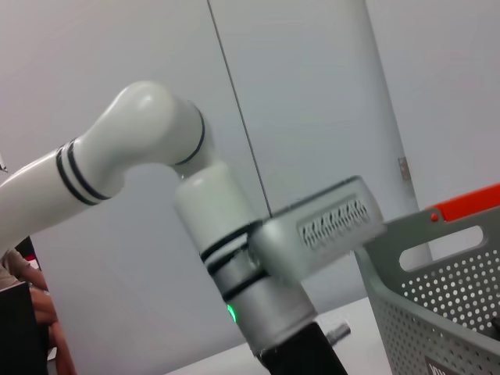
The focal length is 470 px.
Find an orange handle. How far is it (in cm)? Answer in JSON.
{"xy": [485, 198], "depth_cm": 56.1}
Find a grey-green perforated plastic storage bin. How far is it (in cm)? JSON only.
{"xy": [431, 343], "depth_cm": 37.2}
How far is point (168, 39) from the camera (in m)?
0.78
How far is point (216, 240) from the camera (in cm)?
37.6
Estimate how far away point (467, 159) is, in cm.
73.6
